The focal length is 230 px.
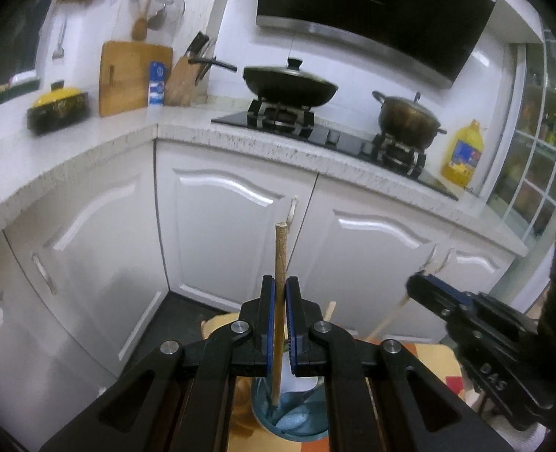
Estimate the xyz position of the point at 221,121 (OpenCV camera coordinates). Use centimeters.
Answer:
(-15.1, -28.1, 54.4)

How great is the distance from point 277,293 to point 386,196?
494 mm

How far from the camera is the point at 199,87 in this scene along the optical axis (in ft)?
2.675

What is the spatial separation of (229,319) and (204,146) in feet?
1.329

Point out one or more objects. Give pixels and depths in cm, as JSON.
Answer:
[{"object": "dark wooden chopstick", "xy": [280, 302], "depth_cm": 10.9}, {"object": "teal holder cup", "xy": [292, 423], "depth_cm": 22.3}]

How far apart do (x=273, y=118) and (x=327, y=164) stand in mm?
308

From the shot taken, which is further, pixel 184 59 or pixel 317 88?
pixel 184 59

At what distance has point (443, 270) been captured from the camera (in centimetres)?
59.6

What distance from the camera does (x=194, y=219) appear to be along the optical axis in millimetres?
652

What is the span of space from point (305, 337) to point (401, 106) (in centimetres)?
77.0

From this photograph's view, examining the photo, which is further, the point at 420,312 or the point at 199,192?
the point at 420,312

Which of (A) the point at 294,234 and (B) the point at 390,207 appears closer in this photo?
(B) the point at 390,207

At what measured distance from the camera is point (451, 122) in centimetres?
79.7

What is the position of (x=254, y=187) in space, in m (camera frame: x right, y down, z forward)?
(-0.061, -0.097, 0.564)

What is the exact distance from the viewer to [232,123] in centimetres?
54.5

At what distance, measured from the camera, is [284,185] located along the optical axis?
546 mm

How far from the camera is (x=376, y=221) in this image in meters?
0.559

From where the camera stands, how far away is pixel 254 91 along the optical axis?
63.4cm
